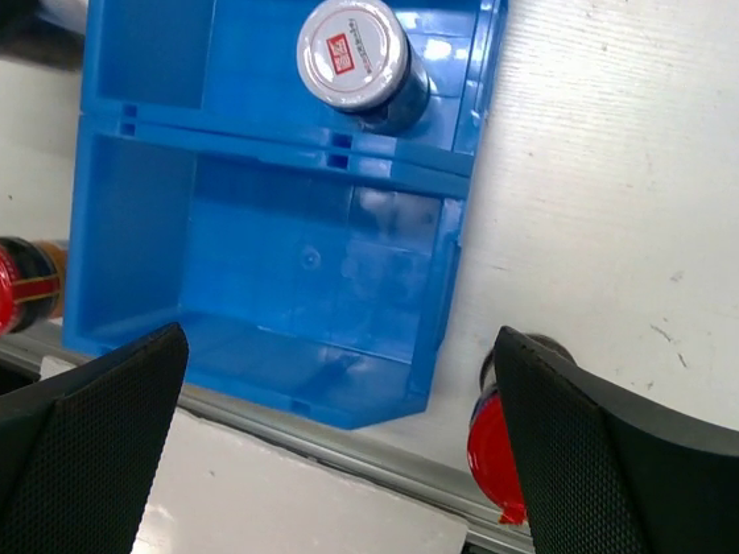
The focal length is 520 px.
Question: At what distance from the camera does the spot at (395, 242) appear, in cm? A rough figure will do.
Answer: 38 cm

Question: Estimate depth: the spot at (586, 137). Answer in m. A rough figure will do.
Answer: 0.34 m

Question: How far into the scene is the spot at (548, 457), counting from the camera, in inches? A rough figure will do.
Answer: 4 in

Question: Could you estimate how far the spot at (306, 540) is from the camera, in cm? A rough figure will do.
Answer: 43 cm

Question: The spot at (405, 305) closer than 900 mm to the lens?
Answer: Yep

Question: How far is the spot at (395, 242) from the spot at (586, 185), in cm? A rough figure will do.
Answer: 14 cm

